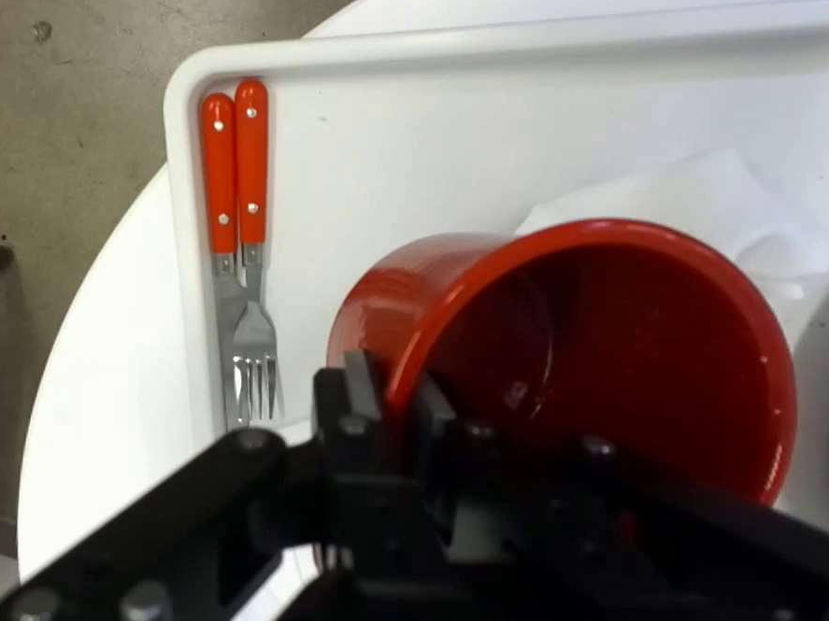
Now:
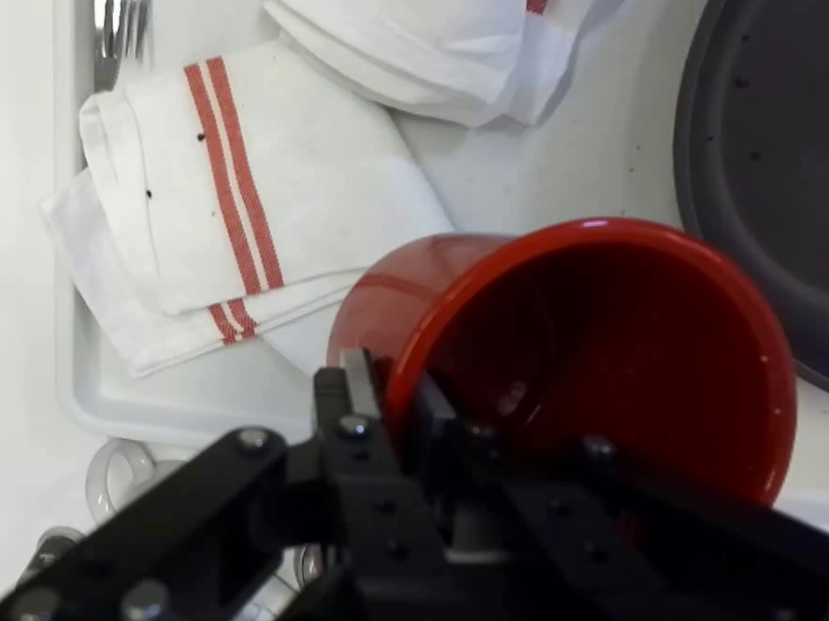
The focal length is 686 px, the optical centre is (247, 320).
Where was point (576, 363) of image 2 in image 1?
moved
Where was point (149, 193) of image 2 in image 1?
hidden
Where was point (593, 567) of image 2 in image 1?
on the gripper
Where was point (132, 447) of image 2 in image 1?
out of view
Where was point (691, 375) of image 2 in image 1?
moved
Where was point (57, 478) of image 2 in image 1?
out of view
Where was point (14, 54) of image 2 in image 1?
[147, 405]
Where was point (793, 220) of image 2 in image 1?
out of view
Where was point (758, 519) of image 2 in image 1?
on the gripper
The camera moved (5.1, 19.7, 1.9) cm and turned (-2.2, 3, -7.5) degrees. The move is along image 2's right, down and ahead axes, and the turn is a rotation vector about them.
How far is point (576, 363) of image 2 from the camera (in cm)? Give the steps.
In image 1: it moved, so can't triangulate
Depth by eye ≈ 20.9 cm
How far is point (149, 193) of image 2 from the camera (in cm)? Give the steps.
In image 1: hidden, so can't triangulate
Depth by eye ≈ 42.2 cm
